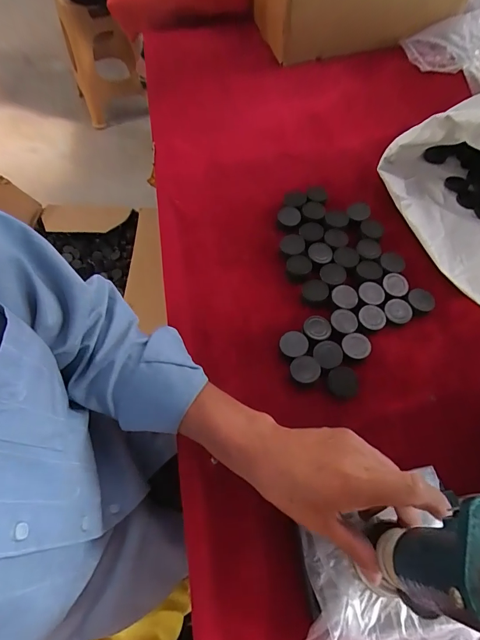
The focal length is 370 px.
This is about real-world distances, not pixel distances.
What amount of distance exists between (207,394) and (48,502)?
5.82 inches

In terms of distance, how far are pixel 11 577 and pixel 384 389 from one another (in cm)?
36.0

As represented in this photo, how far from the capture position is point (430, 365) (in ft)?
1.36

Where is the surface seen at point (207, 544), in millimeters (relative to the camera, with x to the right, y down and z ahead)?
(-32, 218, 356)

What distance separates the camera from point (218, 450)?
1.033 ft

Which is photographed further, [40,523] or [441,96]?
[441,96]

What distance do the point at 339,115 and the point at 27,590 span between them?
79.0 cm

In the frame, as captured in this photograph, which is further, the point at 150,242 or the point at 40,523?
the point at 150,242

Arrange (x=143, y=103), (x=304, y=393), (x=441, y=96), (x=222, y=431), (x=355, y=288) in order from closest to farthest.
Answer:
(x=222, y=431) → (x=304, y=393) → (x=355, y=288) → (x=441, y=96) → (x=143, y=103)

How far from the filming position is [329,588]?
0.963 ft

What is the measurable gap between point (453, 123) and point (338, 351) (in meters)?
0.32

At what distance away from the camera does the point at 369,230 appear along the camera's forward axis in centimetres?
50.7

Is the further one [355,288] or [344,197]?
[344,197]

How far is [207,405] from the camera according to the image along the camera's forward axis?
32.9cm

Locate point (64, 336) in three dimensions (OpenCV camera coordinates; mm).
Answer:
(-156, 14, 328)

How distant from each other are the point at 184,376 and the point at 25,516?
157 millimetres

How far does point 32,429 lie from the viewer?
257 millimetres

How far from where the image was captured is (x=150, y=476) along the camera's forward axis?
1.543 ft

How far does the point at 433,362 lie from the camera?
0.42 meters

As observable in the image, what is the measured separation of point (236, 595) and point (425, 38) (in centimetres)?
103.4

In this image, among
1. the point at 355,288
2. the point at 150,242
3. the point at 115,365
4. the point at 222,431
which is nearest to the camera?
the point at 222,431

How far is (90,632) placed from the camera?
1.433ft

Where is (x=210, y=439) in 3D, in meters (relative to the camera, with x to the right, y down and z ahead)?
(-0.026, 0.103, 0.317)
